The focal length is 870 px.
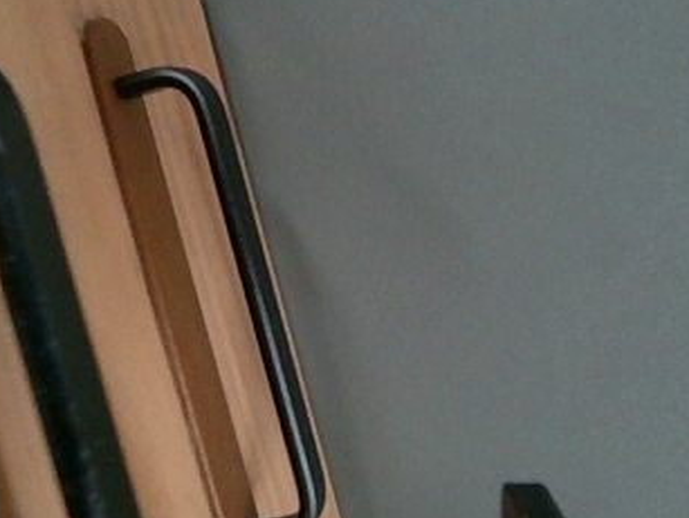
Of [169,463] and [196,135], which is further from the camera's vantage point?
[196,135]

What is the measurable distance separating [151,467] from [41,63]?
0.120m

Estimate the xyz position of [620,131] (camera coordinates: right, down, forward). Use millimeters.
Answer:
(118, -55, 375)

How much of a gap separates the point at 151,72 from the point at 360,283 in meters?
0.160

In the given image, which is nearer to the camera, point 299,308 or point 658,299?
point 658,299

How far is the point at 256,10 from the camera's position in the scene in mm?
393

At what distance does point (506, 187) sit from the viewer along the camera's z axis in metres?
0.388

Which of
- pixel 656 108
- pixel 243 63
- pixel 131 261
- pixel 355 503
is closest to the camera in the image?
pixel 131 261

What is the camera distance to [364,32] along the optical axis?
0.386 metres

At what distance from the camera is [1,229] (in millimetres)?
154

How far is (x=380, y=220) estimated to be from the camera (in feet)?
1.315

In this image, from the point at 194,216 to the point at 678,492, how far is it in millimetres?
249

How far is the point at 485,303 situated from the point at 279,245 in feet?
0.326

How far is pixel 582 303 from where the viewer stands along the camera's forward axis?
0.392 metres

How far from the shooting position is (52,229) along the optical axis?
0.536 feet

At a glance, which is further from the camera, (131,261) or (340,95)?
(340,95)

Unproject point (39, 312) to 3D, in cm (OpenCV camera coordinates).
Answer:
(-5.6, 1.0, 15.7)

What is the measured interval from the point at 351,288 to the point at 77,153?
0.606 feet

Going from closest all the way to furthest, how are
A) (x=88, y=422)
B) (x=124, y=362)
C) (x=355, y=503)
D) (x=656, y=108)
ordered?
1. (x=88, y=422)
2. (x=124, y=362)
3. (x=656, y=108)
4. (x=355, y=503)

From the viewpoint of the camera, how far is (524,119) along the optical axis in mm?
382

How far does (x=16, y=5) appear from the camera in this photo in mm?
235

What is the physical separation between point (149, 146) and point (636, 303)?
0.731ft

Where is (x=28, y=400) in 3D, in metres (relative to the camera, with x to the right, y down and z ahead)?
(-0.074, 0.033, 0.199)
